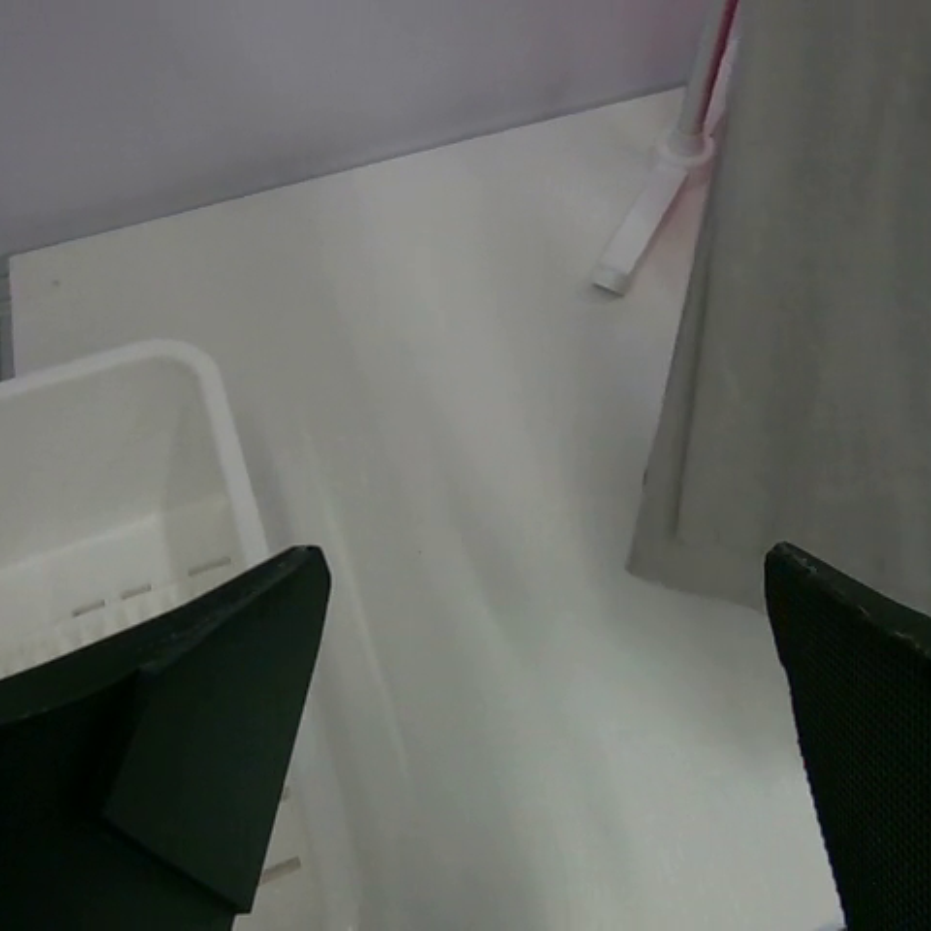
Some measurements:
- In order to align with the white bin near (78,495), should the arm translate left or right?
- left
- Robot, how far forward along the gripper's pointing direction is the white bin from your fingertips?
- 21.3 centimetres
